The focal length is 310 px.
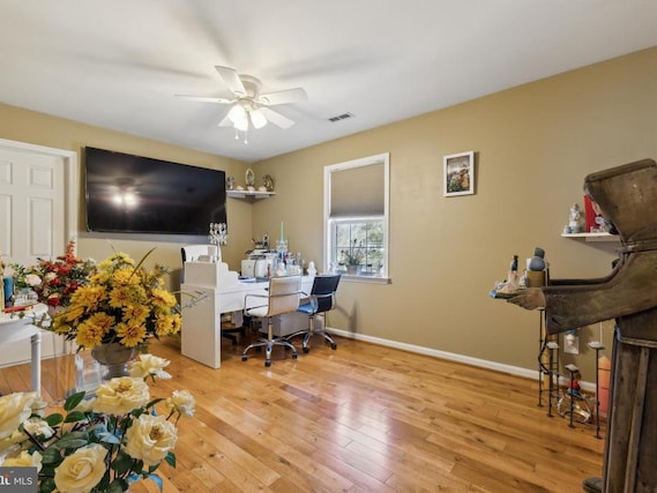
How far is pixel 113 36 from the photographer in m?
2.07

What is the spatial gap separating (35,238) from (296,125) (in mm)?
3036

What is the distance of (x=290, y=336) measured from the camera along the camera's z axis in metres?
3.68

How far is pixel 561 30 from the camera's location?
2.04m

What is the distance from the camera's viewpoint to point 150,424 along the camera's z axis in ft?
1.87

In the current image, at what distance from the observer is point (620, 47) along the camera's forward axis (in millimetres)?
2220

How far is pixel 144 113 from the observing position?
3.27 meters

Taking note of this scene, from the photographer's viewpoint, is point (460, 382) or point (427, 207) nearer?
point (460, 382)

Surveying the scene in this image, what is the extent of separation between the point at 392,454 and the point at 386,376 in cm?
105

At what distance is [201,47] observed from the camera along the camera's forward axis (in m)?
2.20

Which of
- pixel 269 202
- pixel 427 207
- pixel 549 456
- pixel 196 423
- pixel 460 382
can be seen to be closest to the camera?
pixel 549 456

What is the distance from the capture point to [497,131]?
286 centimetres

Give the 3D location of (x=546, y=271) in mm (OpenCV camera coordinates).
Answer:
(830, 97, 1176)

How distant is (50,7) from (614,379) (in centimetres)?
327

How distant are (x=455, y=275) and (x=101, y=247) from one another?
399 centimetres

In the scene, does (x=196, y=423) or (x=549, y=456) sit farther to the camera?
(x=196, y=423)

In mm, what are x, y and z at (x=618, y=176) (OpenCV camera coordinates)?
(876, -212, 936)

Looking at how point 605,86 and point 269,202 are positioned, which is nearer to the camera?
point 605,86

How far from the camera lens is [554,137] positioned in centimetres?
258

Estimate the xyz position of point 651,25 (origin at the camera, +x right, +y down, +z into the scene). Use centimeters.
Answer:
(209, -143, 200)

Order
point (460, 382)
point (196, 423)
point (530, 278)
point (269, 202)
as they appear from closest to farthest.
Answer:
point (530, 278) < point (196, 423) < point (460, 382) < point (269, 202)

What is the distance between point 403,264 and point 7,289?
10.6ft

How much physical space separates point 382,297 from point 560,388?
177cm
